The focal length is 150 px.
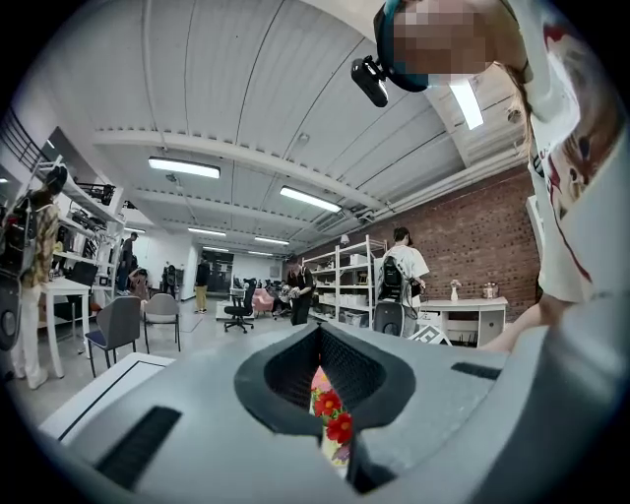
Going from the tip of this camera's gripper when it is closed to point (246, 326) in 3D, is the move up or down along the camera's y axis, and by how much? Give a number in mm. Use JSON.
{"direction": "down", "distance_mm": 1743}

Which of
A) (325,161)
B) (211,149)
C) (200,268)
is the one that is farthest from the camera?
(200,268)

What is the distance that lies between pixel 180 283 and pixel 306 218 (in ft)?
17.728

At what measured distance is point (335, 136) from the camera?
1732 mm

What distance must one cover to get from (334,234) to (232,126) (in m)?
3.925

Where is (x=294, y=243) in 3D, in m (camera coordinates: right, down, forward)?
(-0.872, -0.217, 5.824)

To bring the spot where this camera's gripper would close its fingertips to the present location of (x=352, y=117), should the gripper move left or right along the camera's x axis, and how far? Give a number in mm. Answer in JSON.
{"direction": "right", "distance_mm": 431}

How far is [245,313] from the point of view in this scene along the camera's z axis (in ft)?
9.370

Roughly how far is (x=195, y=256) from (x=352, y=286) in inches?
250.51

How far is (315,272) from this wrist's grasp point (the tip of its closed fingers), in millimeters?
4504

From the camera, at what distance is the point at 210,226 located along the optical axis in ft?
15.720

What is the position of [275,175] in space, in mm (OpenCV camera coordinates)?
(-771, -1360, 2530)

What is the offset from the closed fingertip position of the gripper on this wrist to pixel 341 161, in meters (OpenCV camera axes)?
(0.387, -1.479, 2.095)

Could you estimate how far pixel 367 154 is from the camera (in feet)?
6.541

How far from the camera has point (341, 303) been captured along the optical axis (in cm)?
332.9

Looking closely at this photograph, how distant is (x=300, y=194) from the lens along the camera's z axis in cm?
246.1

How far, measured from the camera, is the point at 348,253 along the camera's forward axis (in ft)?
12.206

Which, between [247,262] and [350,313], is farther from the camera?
[247,262]

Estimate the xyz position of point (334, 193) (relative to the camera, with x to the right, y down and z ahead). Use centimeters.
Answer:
(37.7, -121.2, 309.9)

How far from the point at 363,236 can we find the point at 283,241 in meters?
2.850

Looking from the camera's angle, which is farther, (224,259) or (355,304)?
(224,259)

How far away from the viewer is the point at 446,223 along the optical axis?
2096mm

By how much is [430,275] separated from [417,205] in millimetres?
1342

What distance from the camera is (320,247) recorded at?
5.556 m

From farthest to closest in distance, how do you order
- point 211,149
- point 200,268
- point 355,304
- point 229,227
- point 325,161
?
point 229,227 > point 200,268 > point 355,304 > point 325,161 > point 211,149

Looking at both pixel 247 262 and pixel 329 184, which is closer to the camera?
pixel 329 184

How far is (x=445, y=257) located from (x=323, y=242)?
3.830 m
